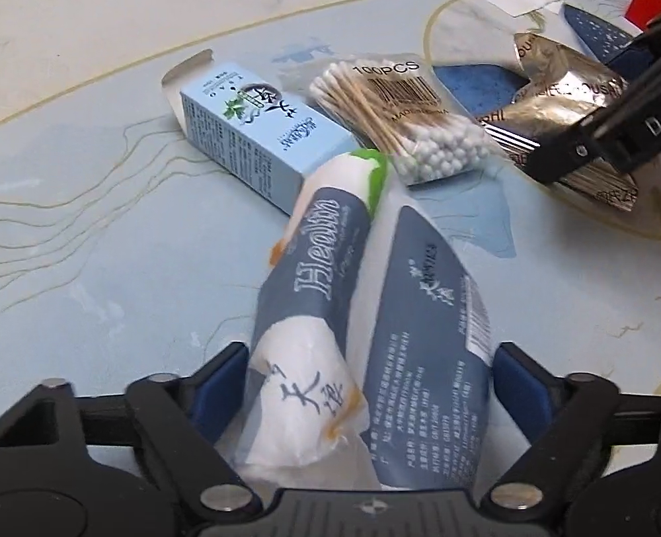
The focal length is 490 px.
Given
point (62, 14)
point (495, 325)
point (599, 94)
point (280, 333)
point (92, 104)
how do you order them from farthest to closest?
point (62, 14) → point (92, 104) → point (599, 94) → point (495, 325) → point (280, 333)

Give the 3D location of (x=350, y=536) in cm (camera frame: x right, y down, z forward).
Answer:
(0.2, 3.3, 5.4)

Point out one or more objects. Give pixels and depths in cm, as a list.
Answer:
- table [45,69]: 24.0 cm
- tissue packs [411,321]: 14.0 cm

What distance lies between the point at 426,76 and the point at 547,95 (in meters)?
0.076

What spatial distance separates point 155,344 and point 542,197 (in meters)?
0.183

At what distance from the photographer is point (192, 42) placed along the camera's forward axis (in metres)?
0.258

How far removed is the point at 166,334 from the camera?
0.172m

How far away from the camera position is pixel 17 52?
246mm

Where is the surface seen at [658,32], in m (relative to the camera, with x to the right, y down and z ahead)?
(0.168, -0.121, 0.195)

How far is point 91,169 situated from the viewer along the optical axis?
8.09 inches

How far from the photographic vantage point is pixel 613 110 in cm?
16.1

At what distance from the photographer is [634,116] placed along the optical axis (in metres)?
0.144

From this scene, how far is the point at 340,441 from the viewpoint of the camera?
3.42 inches

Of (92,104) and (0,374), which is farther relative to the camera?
(92,104)

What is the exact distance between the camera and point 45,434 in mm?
80

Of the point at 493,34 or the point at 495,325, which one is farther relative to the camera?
the point at 493,34

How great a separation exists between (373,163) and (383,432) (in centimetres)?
7.6
